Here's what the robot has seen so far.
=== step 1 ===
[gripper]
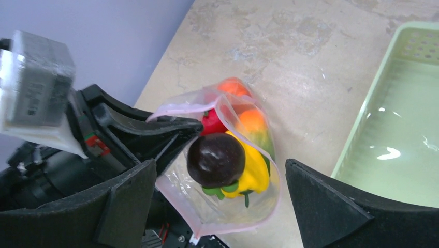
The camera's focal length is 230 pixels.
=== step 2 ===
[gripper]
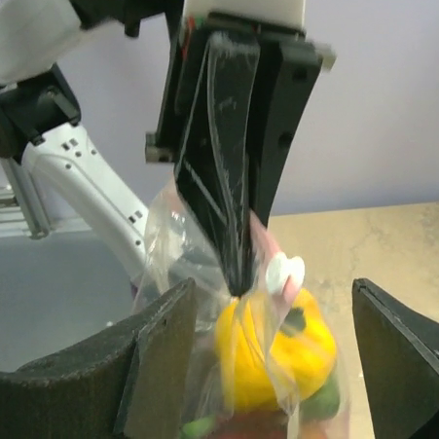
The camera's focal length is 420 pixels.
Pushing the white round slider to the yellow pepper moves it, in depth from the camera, farther
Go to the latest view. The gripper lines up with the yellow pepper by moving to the right.
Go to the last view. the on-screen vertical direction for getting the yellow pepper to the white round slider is up
